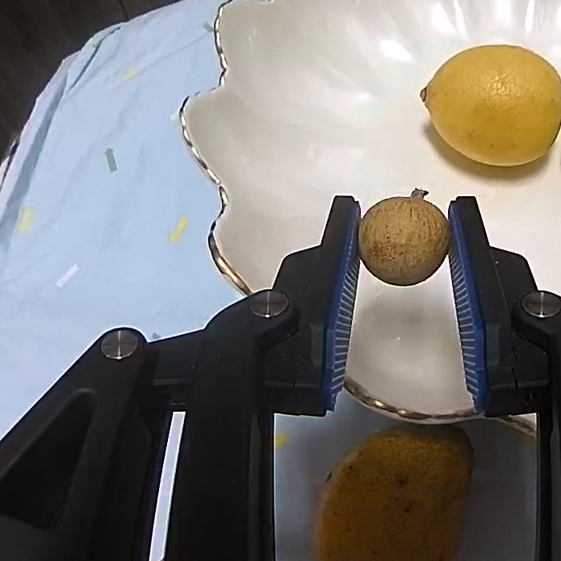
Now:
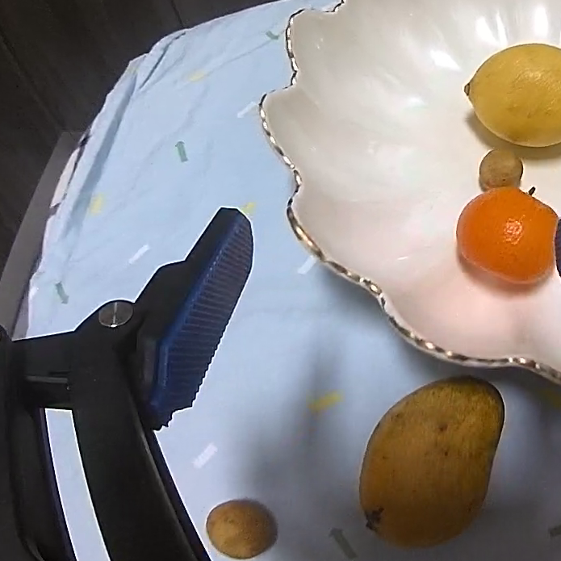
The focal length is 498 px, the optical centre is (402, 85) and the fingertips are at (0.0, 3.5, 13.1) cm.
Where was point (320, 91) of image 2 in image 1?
[254, 90]
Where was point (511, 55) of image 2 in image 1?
[471, 56]
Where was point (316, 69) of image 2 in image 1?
[248, 65]
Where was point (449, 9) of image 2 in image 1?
out of view
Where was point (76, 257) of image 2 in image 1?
[4, 279]
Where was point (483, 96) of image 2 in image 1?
[438, 93]
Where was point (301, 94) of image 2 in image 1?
[231, 95]
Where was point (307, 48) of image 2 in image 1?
[239, 42]
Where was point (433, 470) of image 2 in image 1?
[393, 527]
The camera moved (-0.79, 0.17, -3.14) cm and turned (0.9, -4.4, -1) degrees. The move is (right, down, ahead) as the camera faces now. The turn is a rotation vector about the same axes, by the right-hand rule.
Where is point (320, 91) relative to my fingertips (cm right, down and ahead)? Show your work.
Same point in image 1: (254, 90)
Lens distortion: too large to triangulate
Depth by eye ≈ 25.7 cm
Right of the camera = (x - centre x) × depth / focal length = (320 - 402) × 25.7 / 498 = -4.2 cm
Down from the camera = (y - centre y) × depth / focal length = (91 - 85) × 25.7 / 498 = 0.3 cm
From the fingertips = (right, down, depth) - fingertips = (-4.2, 0.3, 25.7) - (0.0, 3.5, 13.1) = (-4.2, -3.2, 12.6) cm
Between the fingers? no
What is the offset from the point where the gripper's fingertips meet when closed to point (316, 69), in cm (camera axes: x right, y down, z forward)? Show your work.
Same point in image 1: (248, 65)
Lens distortion: too large to triangulate
Depth by eye ≈ 25.9 cm
Right of the camera = (x - centre x) × depth / focal length = (316 - 402) × 25.9 / 498 = -4.5 cm
Down from the camera = (y - centre y) × depth / focal length = (69 - 85) × 25.9 / 498 = -0.8 cm
From the fingertips = (right, down, depth) - fingertips = (-4.5, -0.8, 25.9) - (0.0, 3.5, 13.1) = (-4.5, -4.3, 12.8) cm
Between the fingers? no
